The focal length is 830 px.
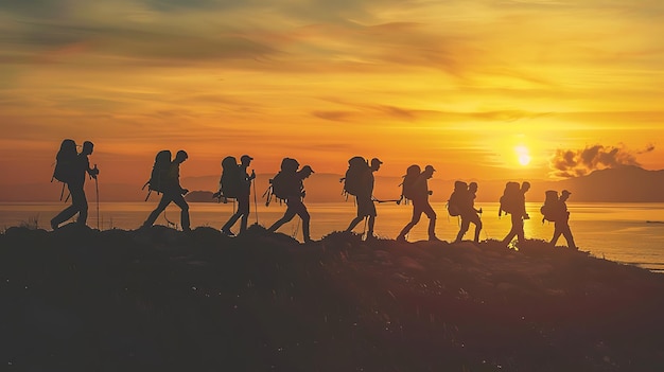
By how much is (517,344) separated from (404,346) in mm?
2369

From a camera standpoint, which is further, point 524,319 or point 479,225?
point 479,225

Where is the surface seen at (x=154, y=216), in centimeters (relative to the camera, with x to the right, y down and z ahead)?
(-457, 79, 2139)

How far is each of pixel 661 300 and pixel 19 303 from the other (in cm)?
1518

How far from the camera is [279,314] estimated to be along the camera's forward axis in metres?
16.0

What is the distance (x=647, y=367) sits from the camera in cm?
1586

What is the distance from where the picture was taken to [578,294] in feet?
67.6

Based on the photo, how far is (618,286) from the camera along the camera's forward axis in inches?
873

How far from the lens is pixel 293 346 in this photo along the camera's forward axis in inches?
580

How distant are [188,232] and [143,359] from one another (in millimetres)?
7637

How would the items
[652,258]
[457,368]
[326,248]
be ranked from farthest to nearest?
[652,258] > [326,248] > [457,368]

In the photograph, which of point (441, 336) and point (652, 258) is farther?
point (652, 258)

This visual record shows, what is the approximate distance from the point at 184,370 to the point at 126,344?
140cm

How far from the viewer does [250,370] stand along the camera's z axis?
13797 millimetres

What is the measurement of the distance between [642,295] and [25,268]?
15.1 m

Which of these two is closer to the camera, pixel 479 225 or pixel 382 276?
pixel 382 276

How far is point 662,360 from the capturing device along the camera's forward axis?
53.5 feet

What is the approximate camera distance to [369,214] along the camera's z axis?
22984 millimetres

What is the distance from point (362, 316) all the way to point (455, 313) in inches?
97.6

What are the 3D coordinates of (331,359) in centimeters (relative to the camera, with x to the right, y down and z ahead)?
(-1, 296, 1416)

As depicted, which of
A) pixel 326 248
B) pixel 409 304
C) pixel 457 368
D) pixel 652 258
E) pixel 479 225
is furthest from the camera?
pixel 652 258

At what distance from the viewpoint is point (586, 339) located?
1702cm

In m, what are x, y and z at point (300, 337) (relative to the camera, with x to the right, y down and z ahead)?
(-0.57, 2.77, 15.16)
